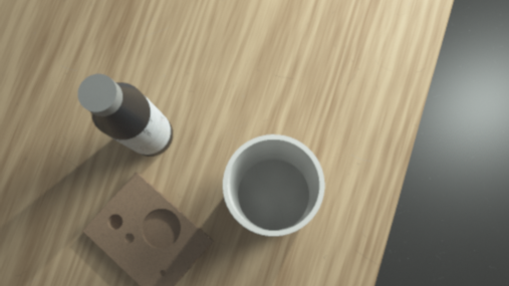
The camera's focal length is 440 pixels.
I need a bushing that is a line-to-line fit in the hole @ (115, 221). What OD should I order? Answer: 0.6 inches.
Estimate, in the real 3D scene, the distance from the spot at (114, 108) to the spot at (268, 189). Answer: 7.4 inches.
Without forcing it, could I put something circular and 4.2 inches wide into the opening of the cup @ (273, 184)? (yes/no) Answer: No.
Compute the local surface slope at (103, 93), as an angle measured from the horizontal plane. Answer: 0°.
